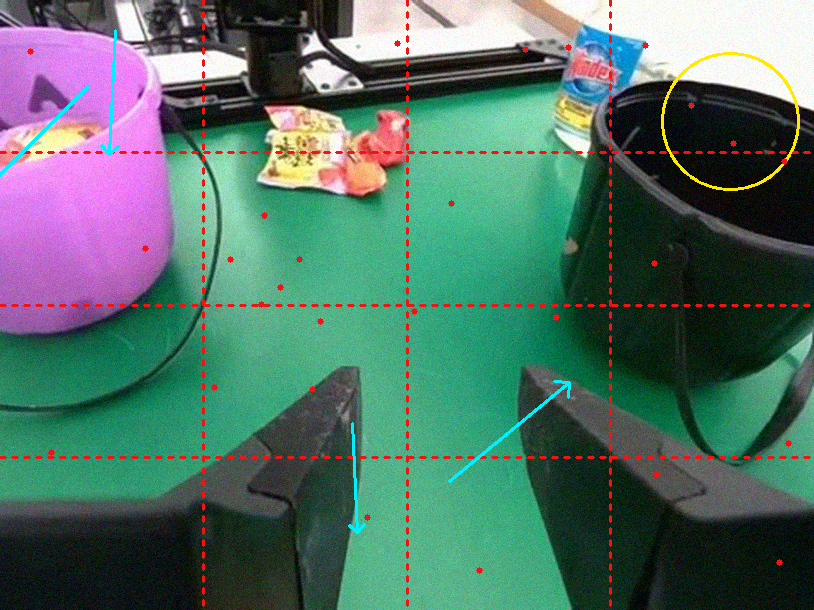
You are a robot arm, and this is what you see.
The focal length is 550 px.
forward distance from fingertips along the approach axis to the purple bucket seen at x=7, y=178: 0.154 meters
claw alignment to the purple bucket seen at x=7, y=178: 0.181 meters to the left, 0.021 meters up
